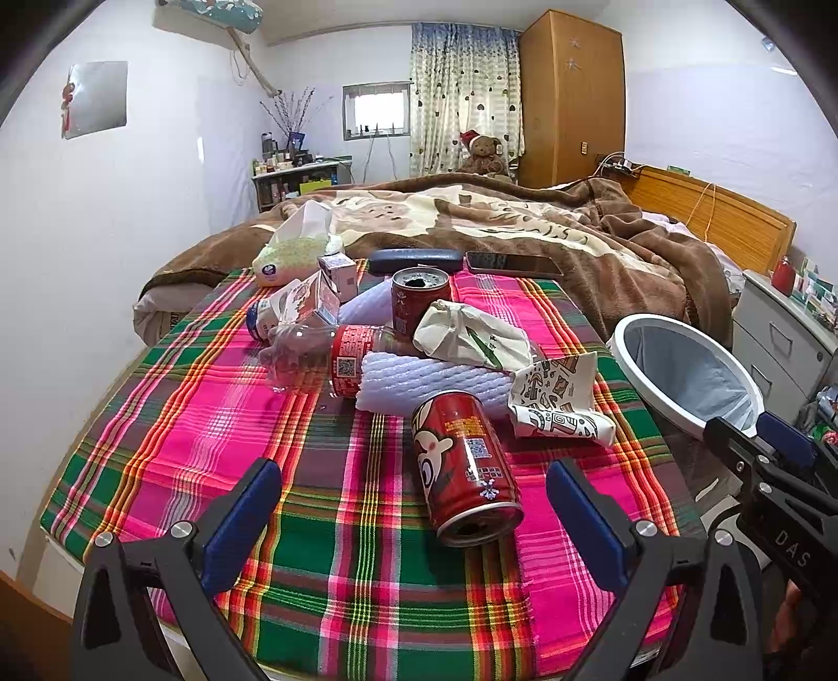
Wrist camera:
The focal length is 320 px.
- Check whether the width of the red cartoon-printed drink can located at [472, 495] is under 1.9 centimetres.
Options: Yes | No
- No
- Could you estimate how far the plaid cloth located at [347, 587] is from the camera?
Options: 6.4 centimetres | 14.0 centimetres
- 14.0 centimetres
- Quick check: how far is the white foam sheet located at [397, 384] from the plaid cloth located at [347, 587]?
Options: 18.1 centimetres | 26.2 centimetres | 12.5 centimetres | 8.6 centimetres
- 12.5 centimetres
